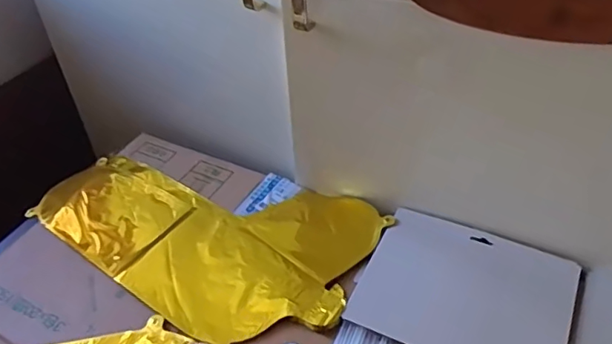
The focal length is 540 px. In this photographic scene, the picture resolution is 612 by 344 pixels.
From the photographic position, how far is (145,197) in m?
0.678

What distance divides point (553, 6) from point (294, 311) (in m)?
0.358

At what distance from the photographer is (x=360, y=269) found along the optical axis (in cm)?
57.8

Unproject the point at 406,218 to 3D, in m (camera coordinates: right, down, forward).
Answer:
(0.116, 0.053, 0.629)

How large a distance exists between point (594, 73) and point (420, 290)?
33.6cm

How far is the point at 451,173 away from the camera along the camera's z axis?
0.690m

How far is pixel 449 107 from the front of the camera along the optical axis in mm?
676

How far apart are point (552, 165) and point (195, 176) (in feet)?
1.478

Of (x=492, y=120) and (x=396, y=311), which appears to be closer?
(x=396, y=311)

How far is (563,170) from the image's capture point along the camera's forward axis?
0.668m

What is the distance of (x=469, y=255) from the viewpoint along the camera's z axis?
579mm

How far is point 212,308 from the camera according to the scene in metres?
0.554

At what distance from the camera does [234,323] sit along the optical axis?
54.4 cm

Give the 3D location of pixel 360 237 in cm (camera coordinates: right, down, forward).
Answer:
(6.1, 7.4, 61.2)

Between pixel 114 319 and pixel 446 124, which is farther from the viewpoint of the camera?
pixel 446 124

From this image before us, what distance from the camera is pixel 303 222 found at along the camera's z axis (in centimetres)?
64.6

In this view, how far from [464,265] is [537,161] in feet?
0.636

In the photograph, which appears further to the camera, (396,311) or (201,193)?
(201,193)

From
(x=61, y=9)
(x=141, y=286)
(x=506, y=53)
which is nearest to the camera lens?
(x=141, y=286)

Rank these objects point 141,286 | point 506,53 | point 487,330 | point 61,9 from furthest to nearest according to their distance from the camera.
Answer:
point 61,9
point 506,53
point 141,286
point 487,330

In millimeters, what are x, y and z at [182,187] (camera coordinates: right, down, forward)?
(-160, 20, 696)

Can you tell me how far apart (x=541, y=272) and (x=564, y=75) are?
247 millimetres

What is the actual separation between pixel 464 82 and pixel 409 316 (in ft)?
0.981
